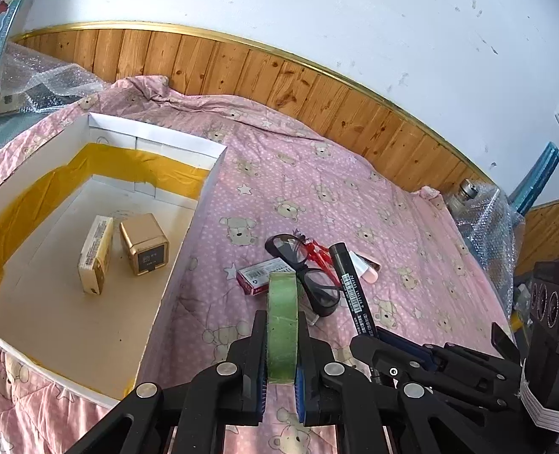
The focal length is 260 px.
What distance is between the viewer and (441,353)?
139mm

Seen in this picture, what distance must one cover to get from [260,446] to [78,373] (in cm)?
20.0

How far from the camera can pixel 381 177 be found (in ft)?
2.447

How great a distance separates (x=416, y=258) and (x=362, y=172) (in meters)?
0.293

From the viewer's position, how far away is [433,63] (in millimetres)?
524

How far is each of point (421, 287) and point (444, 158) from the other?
504 mm

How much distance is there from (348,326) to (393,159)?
600 mm

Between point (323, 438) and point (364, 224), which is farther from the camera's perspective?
point (364, 224)

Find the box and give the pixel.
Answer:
[177, 234]

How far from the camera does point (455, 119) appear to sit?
630mm

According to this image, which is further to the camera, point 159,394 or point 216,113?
point 216,113

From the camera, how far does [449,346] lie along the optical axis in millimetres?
149

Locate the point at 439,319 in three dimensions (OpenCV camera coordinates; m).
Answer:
(0.326, 0.180, 0.431)

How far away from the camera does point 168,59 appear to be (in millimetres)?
544

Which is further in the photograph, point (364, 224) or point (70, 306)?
point (364, 224)

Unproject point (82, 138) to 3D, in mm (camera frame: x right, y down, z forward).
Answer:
(-285, -136, 282)

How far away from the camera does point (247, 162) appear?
55.1 centimetres

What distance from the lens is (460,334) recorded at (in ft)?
1.395
